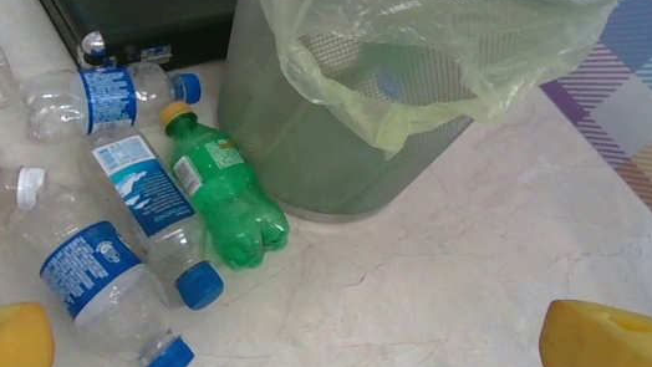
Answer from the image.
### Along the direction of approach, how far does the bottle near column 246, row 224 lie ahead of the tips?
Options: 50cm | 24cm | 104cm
24cm

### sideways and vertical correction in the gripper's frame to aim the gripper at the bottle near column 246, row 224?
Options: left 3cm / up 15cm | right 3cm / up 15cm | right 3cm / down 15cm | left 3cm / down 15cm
left 3cm / down 15cm

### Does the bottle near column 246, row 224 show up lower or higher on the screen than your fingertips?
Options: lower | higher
higher

